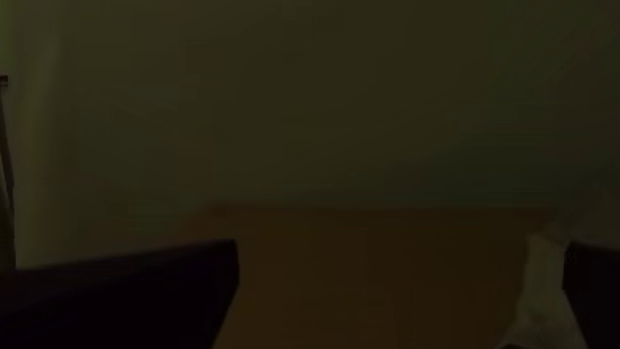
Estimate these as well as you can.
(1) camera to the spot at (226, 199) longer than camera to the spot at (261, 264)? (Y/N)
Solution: Y
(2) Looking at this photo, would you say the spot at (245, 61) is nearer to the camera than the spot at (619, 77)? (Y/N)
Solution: N
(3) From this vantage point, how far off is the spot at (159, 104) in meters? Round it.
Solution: approx. 0.64 m
